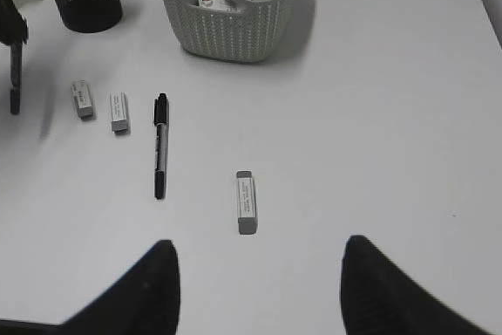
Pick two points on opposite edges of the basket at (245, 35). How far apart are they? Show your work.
True size ≈ 13.4 cm
Edges: (171, 24), (286, 24)
Size in the image = 286 − 171 = 115 px
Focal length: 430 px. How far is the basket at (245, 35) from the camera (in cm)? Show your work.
Depth = focal length × true size / size in the image = 430 × 13.4 / 115 = 50.1 cm
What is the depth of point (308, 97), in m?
0.491
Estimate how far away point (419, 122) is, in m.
0.472
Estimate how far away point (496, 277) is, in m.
0.364
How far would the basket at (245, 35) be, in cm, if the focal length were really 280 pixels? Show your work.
Depth = focal length × true size / size in the image = 280 × 13.4 / 115 = 32.6 cm
